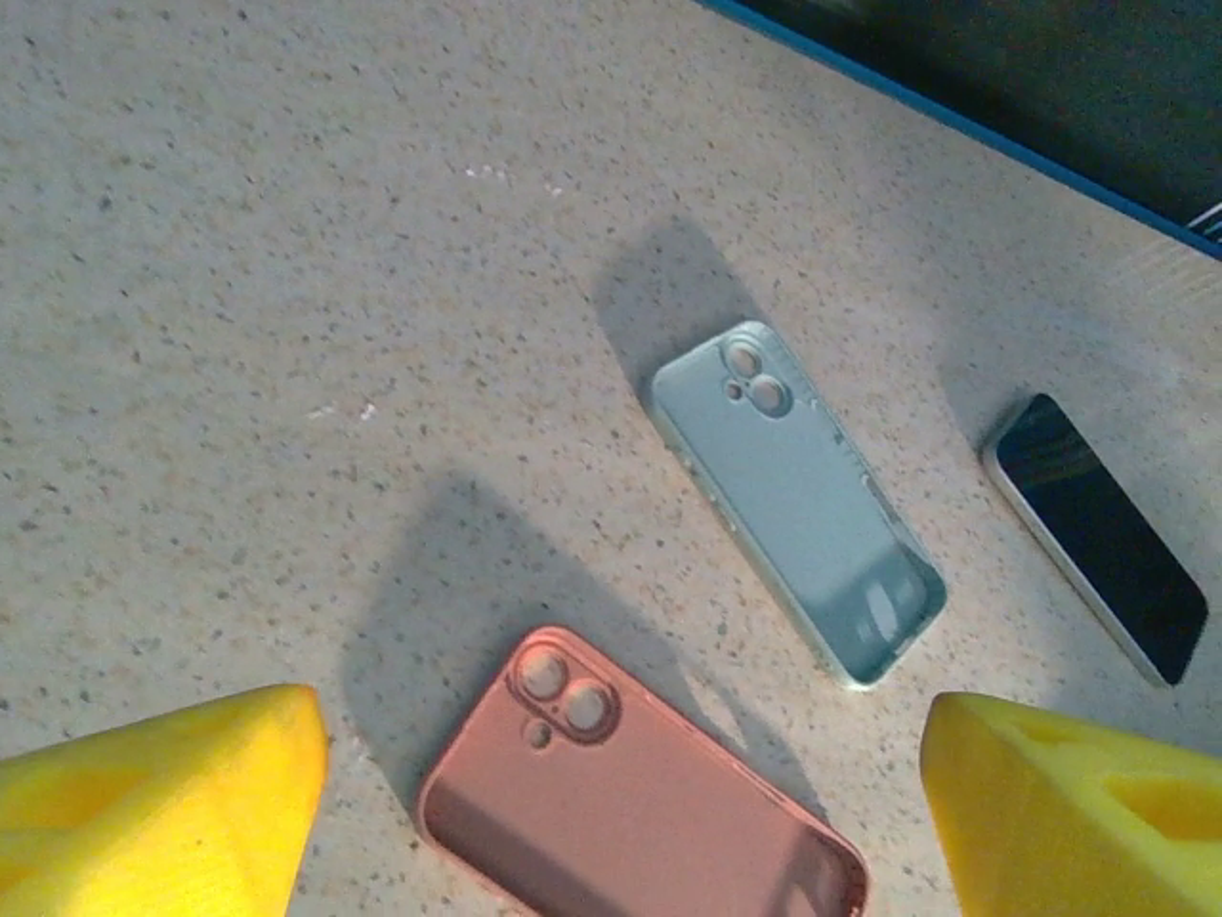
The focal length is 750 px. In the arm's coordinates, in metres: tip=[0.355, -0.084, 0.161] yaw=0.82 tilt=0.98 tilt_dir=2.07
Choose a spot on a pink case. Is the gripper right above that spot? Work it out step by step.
Pink case: pixel (640, 803)
Going straight down, the gripper lands at: (405, 767)
Offset right in the image ≈ 0.075 m
Offset up in the image ≈ -0.008 m
Image right, in the arm's axes = (cos(yaw), sin(yaw)) = (cos(0.82), sin(0.82)) = (0.682, 0.731)
Image up, in the arm's axes = (-sin(yaw), cos(yaw)) = (-0.731, 0.682)
Move = offset right * image right + offset up * image up = 0.075 * (0.682, 0.731) + (-0.008) * (-0.731, 0.682) = (0.057, 0.049) m
Target = tip + move = (0.355, -0.084) + (0.057, 0.049) = (0.412, -0.035) m
Distance to move = sqrt(0.057^2 + 0.049^2) = 0.075 m
Lined up (within 0.02 m)? 0.075 >= 0.02, so no
